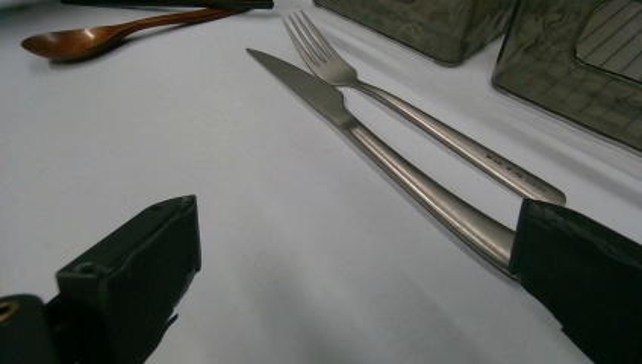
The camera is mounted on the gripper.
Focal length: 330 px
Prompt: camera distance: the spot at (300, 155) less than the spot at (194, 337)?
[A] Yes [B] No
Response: B

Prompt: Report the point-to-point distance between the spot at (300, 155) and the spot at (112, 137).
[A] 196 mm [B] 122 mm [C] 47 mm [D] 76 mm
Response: B

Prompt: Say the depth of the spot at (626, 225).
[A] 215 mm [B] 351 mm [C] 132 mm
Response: C

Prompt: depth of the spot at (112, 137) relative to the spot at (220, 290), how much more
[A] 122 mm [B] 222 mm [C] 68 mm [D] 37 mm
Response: C

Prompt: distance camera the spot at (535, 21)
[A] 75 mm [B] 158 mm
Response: B

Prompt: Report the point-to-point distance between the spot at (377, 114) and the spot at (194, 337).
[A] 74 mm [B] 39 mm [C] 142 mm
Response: C

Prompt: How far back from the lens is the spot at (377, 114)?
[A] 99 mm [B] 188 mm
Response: B

